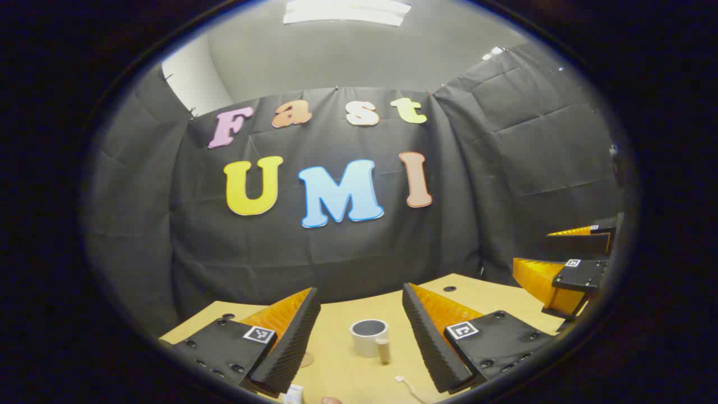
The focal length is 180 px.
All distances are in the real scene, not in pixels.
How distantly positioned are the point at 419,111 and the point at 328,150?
477 mm

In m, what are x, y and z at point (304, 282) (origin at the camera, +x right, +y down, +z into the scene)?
(-0.189, 0.290, 0.547)

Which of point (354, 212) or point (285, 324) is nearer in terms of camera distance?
point (285, 324)

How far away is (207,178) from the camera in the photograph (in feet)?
1.721

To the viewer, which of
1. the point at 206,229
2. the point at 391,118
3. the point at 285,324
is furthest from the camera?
the point at 391,118

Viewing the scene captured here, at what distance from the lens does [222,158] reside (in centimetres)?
54.7

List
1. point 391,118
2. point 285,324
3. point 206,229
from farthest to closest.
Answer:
1. point 391,118
2. point 206,229
3. point 285,324

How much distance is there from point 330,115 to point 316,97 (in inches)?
5.58

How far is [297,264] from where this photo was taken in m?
0.549

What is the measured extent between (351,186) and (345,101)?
17.05 inches

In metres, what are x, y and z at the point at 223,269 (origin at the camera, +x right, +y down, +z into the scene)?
(-0.521, 0.267, 0.501)

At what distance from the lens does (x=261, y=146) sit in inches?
22.80

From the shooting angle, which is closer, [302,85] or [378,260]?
[378,260]

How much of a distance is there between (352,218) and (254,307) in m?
0.448

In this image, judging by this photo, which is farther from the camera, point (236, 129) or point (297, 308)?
point (236, 129)

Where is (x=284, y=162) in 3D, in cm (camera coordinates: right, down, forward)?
(-27.2, -18.6, 58.6)

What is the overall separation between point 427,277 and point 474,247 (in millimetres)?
272

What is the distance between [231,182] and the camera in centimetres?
54.5

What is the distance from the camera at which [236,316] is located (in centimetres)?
29.1

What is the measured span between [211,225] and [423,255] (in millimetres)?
822

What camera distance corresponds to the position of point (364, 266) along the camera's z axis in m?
0.582

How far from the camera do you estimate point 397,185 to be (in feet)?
2.075

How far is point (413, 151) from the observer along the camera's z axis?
656mm
